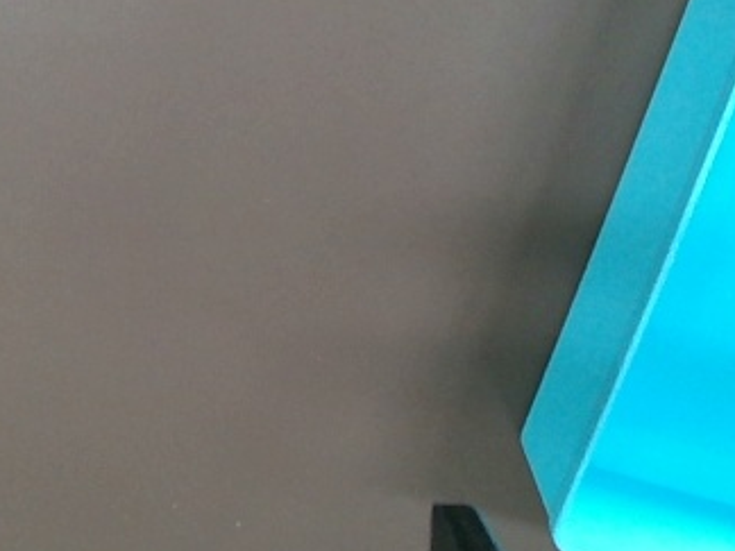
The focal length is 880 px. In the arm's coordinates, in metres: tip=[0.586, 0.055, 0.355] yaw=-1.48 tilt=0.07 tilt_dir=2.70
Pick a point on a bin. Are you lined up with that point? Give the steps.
Bin: pixel (631, 338)
Going straight down, the gripper lands at: (237, 195)
Offset right in the image: about 0.199 m
Offset up in the image: about -0.059 m
Image right, in the arm's axes = (cos(yaw), sin(yaw)) = (cos(-1.48), sin(-1.48)) = (0.091, -0.996)
Image up, in the arm's axes = (-sin(yaw), cos(yaw)) = (0.996, 0.091)
Move = offset right * image right + offset up * image up = 0.199 * (0.091, -0.996) + (-0.059) * (0.996, 0.091) = (-0.041, -0.204) m
Goal = tip + move = (0.586, 0.055) + (-0.041, -0.204) = (0.545, -0.149) m
Length of the move = sqrt((-0.041)^2 + (-0.204)^2) = 0.208 m
Lined up (within 0.02 m)? 0.208 >= 0.02, so no
